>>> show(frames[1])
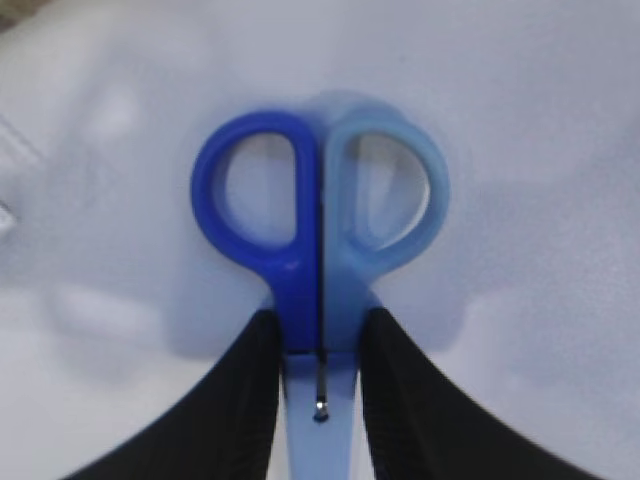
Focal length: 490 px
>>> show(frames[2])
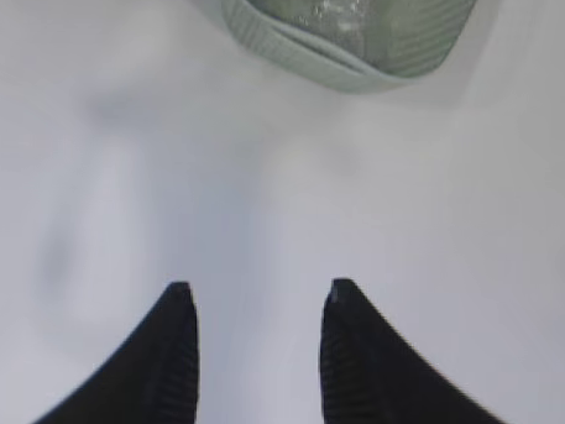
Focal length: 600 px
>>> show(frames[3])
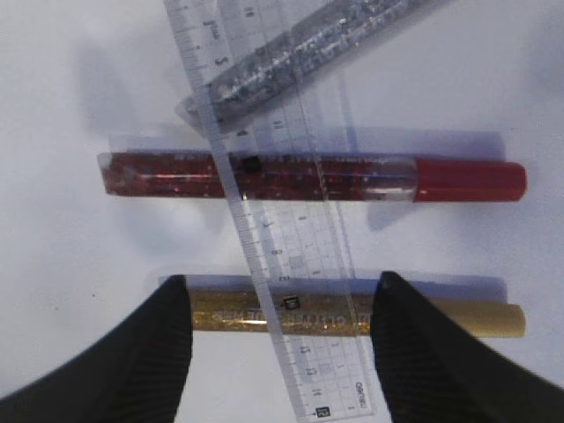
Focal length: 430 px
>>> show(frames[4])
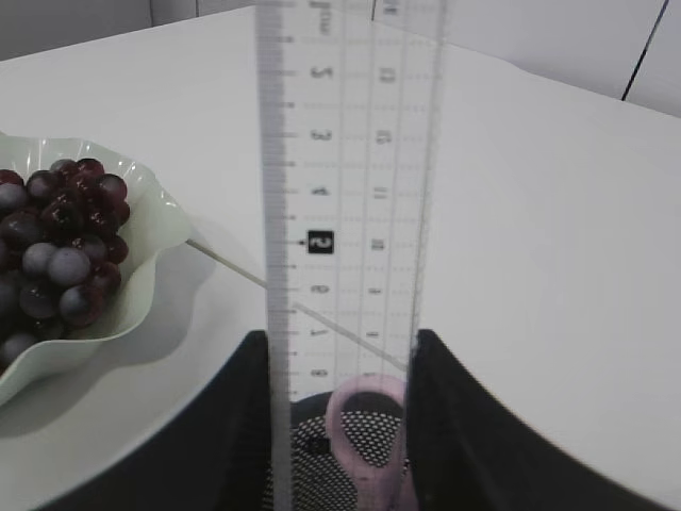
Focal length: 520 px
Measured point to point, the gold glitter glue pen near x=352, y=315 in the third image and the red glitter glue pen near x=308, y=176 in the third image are 6 centimetres apart.
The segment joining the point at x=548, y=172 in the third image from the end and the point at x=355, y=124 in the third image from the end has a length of 16 centimetres.
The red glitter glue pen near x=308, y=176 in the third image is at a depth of 13 centimetres.
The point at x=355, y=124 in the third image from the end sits 44 centimetres from the camera.
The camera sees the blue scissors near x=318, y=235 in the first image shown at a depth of 10 centimetres.
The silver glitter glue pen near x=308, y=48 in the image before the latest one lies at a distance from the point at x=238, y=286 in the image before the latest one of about 9 centimetres.
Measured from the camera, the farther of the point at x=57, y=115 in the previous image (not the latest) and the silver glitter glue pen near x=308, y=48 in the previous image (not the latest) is the point at x=57, y=115 in the previous image (not the latest).
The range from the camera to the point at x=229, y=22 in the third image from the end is 40 centimetres.
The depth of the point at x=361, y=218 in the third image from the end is 44 centimetres.
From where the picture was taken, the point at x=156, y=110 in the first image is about 10 centimetres away.
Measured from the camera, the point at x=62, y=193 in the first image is 10 centimetres away.
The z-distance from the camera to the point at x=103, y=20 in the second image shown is 40 centimetres.
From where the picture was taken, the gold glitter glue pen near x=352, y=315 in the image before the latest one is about 15 centimetres away.
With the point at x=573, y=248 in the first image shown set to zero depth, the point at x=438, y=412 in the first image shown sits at -4 centimetres.
